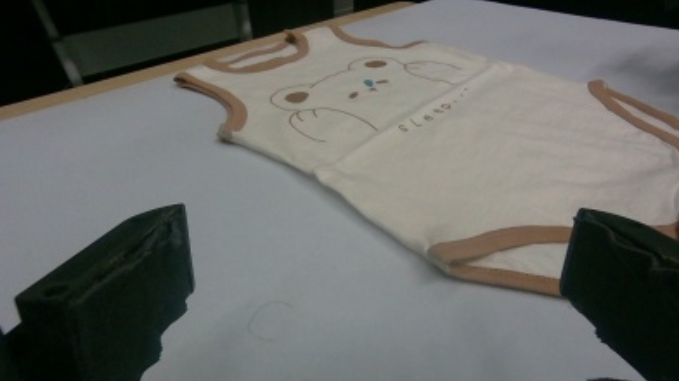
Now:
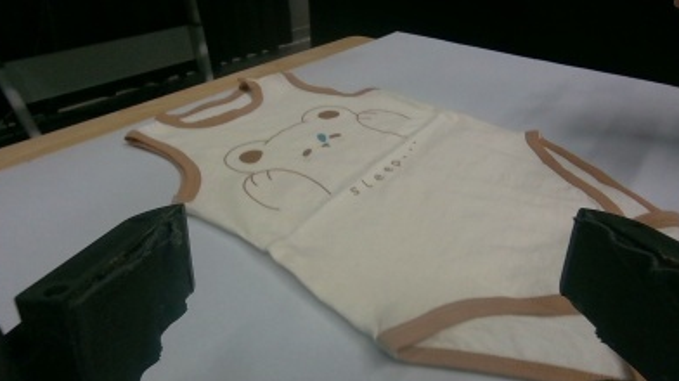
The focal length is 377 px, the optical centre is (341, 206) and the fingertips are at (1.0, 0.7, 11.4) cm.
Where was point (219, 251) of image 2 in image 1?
[263, 175]
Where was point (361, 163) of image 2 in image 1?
[409, 105]
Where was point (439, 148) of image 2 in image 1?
[492, 94]
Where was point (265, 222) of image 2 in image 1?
[311, 151]
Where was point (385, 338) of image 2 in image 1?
[436, 253]
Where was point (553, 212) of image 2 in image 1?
[620, 153]
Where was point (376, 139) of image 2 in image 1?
[425, 85]
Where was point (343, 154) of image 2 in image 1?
[391, 98]
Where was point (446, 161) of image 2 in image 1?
[500, 106]
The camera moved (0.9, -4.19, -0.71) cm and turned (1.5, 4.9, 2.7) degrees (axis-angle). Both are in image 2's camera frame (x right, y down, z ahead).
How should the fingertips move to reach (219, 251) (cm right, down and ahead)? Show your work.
Same point in image 1: (263, 175)
Lens distortion: small
Corrected for the turn = (263, 175) rotated by (-1.5, -4.9, -2.7) degrees = (228, 189)
Parallax in y = 189 - 251 = -62 px
Pixels from centre = 189 - 206 = -17 px
Depth = (focal length * move down - pixels from centre * move ahead) / parallax = (377 * (-4.19) - (-17) * (-0.71)) / (-62) = (-1579.63 - 12.07) / (-62) = -1591.7 / (-62) = 25.7 cm
Right of the camera = (x - centre x) * depth / focal length = (219 - 341) * 25.7 / 377 = -8.3 cm
Down from the camera = (y - centre y) * depth / focal length = (251 - 206) * 25.7 / 377 = 3.1 cm
From the fingertips = (right, down, depth) - fingertips = (-8.3, 3.1, 25.7) - (1.0, 0.7, 11.4) = (-9.3, 2.4, 14.3) cm
Is that point where the fingertips would close? no
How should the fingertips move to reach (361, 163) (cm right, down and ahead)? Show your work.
Same point in image 1: (409, 105)
Lens distortion: small
Corrected for the turn = (409, 105) rotated by (-1.5, -4.9, -2.7) degrees = (371, 114)
Parallax in y = 114 - 163 = -49 px
Pixels from centre = 114 - 206 = -92 px
Depth = (focal length * move down - pixels from centre * move ahead) / parallax = (377 * (-4.19) - (-92) * (-0.71)) / (-49) = (-1579.63 - 65.32) / (-49) = -1644.95 / (-49) = 33.6 cm
Right of the camera = (x - centre x) * depth / focal length = (361 - 341) * 33.6 / 377 = 1.8 cm
Down from the camera = (y - centre y) * depth / focal length = (163 - 206) * 33.6 / 377 = -3.8 cm
From the fingertips = (right, down, depth) - fingertips = (1.8, -3.8, 33.6) - (1.0, 0.7, 11.4) = (0.8, -4.5, 22.2) cm
Is that point where the fingertips would close? no
